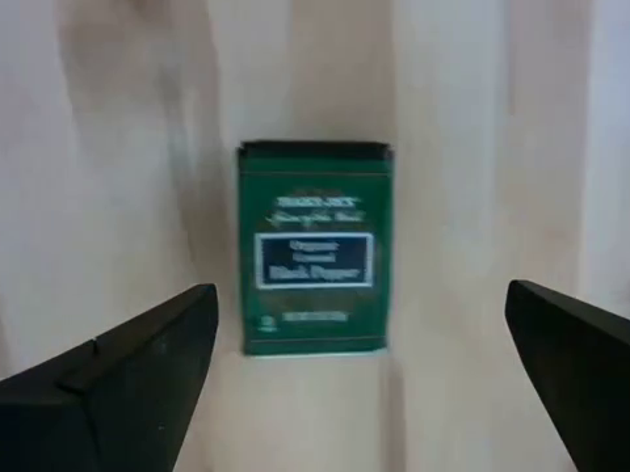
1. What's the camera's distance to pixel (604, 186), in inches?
It's about 7.6 in away.
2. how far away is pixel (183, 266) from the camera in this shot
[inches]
Its depth is about 7.4 in.
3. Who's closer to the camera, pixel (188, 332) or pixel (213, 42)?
Pixel (188, 332).
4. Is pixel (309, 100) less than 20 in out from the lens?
yes
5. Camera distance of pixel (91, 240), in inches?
Around 7.2 in.
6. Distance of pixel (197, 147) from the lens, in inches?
It's roughly 7.0 in from the lens.
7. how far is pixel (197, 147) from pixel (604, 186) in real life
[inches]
That's roughly 7.3 in.
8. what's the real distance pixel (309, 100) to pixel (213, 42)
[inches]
Best guess: 1.7 in.
